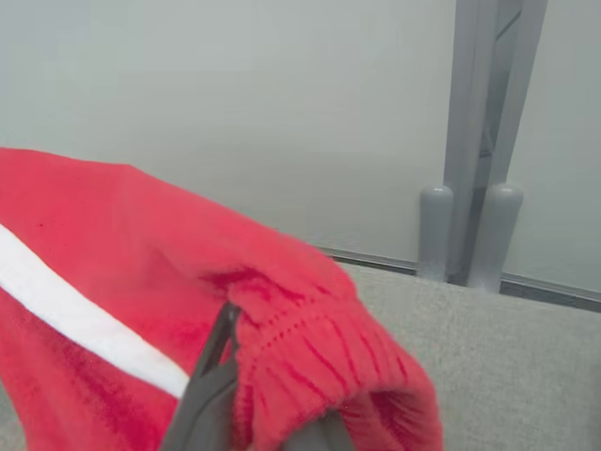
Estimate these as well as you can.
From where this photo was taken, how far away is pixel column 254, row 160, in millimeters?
Roughly 633 mm from the viewpoint.
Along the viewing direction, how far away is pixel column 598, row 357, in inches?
Looks like 9.5 in.
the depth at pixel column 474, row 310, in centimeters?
Roughly 27.9 cm from the viewpoint.
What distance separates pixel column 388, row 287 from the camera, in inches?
Roughly 11.9 in.
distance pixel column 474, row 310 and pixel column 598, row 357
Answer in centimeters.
Estimated: 6.8 cm.
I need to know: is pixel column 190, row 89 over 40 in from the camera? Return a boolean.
false
